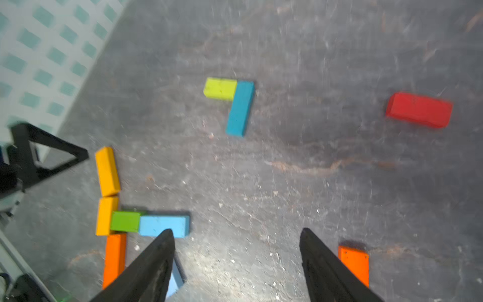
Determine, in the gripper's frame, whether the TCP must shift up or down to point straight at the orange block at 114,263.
down

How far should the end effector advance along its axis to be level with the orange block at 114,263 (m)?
0.11 m

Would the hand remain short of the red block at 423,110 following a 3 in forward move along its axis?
yes

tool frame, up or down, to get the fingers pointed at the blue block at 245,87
up

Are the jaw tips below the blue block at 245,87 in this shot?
yes

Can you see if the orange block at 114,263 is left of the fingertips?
yes

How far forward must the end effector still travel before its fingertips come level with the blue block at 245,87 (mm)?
241 mm

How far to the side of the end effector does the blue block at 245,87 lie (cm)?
right by 1 cm

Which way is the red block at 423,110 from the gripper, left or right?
right

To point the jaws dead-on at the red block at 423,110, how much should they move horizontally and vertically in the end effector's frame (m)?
right by 0.24 m, up by 0.03 m

